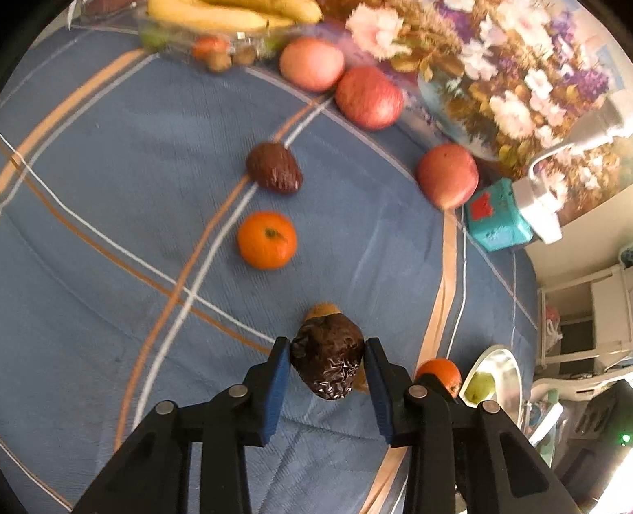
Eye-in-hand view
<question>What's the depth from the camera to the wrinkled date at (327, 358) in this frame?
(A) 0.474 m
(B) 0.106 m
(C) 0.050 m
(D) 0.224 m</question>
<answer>(B) 0.106 m</answer>
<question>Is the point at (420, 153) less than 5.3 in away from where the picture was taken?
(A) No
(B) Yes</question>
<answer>(A) No</answer>
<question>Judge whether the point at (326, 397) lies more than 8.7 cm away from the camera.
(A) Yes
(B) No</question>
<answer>(A) Yes</answer>
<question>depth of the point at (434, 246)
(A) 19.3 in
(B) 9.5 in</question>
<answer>(B) 9.5 in</answer>
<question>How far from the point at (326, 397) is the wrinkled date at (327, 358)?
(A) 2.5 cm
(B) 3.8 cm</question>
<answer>(A) 2.5 cm</answer>
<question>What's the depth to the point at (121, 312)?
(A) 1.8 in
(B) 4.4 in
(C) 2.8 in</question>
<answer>(B) 4.4 in</answer>
